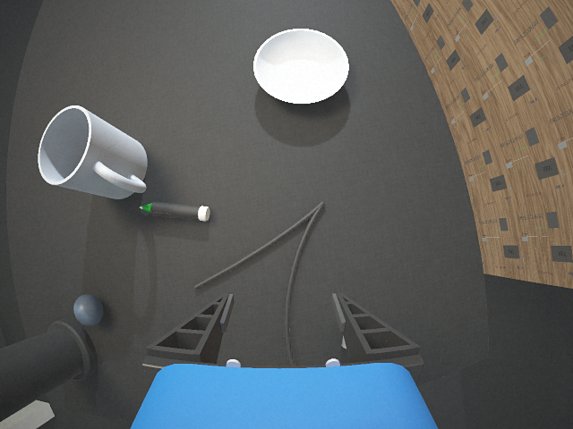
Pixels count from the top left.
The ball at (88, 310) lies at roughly 10.4 in from the camera.
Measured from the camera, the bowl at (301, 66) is 12.1 in away.
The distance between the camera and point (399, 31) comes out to 12.2 in.
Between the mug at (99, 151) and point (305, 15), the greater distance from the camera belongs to point (305, 15).
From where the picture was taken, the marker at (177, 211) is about 11.3 in away.
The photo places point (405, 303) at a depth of 11.2 in.
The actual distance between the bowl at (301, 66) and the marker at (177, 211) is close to 8.6 in.
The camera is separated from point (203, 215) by 11.2 in.
